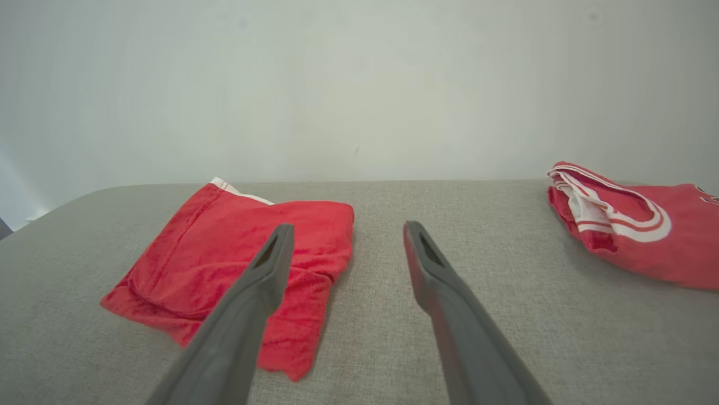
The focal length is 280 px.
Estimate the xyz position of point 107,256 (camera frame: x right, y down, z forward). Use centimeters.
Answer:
(-30.4, 4.0, 32.2)

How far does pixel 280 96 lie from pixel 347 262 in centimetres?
44.4

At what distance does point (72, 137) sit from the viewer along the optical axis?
701 millimetres

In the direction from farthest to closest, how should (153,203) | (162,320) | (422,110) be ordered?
(422,110) → (153,203) → (162,320)

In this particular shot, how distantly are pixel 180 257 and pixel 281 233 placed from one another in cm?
17.5

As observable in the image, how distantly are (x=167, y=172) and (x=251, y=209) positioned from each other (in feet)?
1.946

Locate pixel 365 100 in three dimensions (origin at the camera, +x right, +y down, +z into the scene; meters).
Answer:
(0.010, -0.235, 0.524)

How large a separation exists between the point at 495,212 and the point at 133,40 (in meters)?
0.756

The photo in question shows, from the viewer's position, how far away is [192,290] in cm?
20.0

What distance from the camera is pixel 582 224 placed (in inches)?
9.36

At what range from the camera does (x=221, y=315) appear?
0.225 feet

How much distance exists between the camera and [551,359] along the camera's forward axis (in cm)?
18.1

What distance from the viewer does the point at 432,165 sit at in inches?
22.28

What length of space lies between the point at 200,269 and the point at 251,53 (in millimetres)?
481

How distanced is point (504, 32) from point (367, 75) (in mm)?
230

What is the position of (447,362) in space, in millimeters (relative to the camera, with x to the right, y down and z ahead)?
(23, 36, 72)

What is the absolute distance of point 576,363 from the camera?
0.584 ft

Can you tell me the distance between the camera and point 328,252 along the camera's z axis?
0.241m

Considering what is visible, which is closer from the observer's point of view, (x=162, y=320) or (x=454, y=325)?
(x=454, y=325)

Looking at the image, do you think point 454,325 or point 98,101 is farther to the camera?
point 98,101

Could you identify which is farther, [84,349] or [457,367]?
[84,349]

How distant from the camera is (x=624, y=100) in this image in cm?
44.1

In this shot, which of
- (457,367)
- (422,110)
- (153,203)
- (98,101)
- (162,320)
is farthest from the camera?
(98,101)
